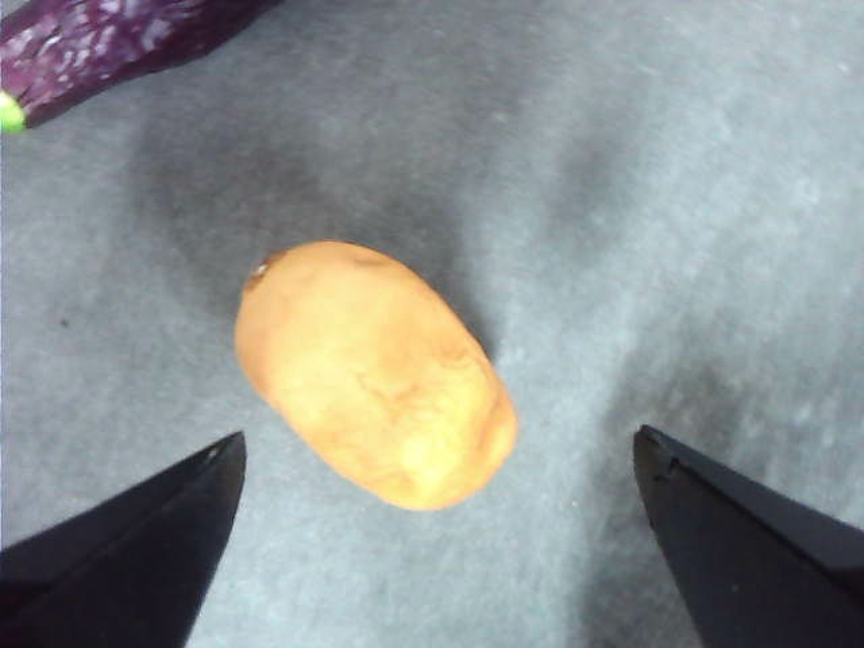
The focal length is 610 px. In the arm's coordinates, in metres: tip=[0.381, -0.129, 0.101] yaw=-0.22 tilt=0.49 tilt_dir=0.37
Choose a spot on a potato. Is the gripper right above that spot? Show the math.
Potato: at (373, 374)
Spot straight below the gripper: (395, 417)
Offset right in the picture ≈ -0.006 m
Offset up in the picture ≈ 0.012 m
Picture right, in the arm's axes = (cos(yaw), sin(yaw)) = (cos(-0.22), sin(-0.22)) = (0.976, -0.218)
Picture up, in the arm's axes = (-sin(yaw), cos(yaw)) = (0.218, 0.976)
Move = offset right * picture right + offset up * picture up = -0.006 * (0.976, -0.218) + 0.012 * (0.218, 0.976) = (-0.003, 0.013) m
New position = tip + move = (0.381, -0.129) + (-0.003, 0.013) = (0.378, -0.116) m
Length of the move = sqrt((-0.003)^2 + 0.013^2) = 0.013 m
Lined up (within 0.02 m)? 0.013 < 0.02, so yes
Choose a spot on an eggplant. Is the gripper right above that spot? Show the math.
Eggplant: at (107, 47)
Spot straight below the gripper: (395, 417)
Offset right in the picture ≈ -0.064 m
Offset up in the picture ≈ 0.093 m
Picture right, in the arm's axes = (cos(yaw), sin(yaw)) = (cos(-0.22), sin(-0.22)) = (0.976, -0.218)
Picture up, in the arm's axes = (-sin(yaw), cos(yaw)) = (0.218, 0.976)
Move = offset right * picture right + offset up * picture up = -0.064 * (0.976, -0.218) + 0.093 * (0.218, 0.976) = (-0.042, 0.105) m
New position = tip + move = (0.381, -0.129) + (-0.042, 0.105) = (0.339, -0.024) m
Length of the move = sqrt((-0.042)^2 + 0.105^2) = 0.113 m
Lined up (within 0.02 m)? 0.113 >= 0.02, so no
